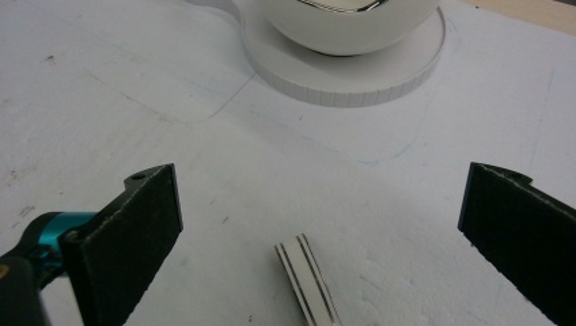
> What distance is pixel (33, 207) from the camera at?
18.6 cm
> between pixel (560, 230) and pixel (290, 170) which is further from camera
pixel (290, 170)
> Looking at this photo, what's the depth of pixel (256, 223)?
17.6 cm
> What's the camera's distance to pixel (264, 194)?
18.4 cm
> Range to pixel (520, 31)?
24.9 cm
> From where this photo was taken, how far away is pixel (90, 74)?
24.2 cm
